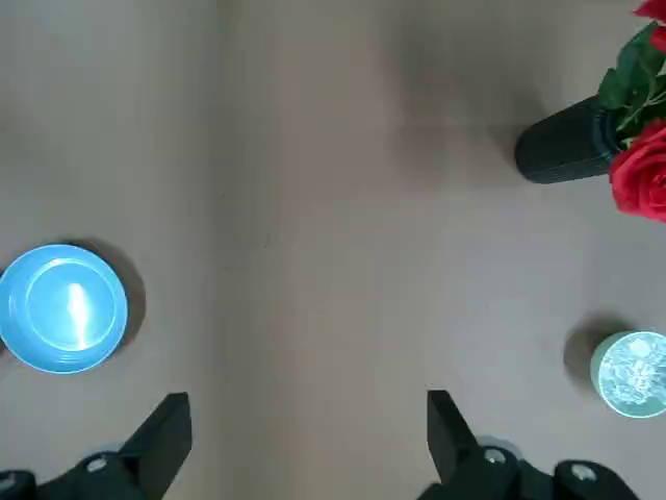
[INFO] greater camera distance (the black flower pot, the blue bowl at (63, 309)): the blue bowl
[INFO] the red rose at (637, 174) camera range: 0.35 metres
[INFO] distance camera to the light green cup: 0.63 metres
